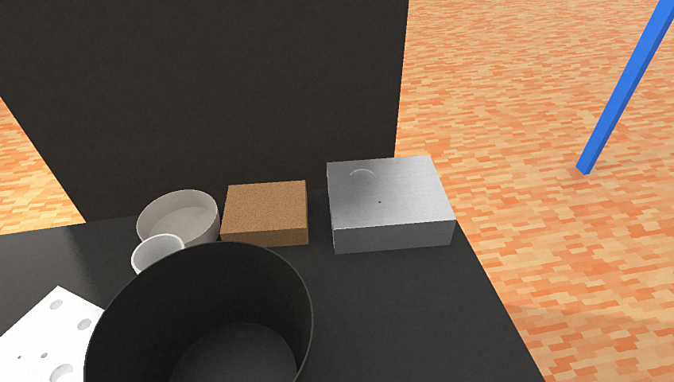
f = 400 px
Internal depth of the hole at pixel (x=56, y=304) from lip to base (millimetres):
6 mm
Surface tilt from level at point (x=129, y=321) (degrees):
81°
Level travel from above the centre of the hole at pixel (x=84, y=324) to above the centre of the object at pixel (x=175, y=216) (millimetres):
198 mm
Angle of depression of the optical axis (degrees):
43°
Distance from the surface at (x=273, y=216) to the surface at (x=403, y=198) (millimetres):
214 mm
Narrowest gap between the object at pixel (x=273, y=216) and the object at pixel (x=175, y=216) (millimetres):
10 mm
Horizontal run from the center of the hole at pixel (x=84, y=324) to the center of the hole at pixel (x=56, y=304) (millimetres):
61 mm
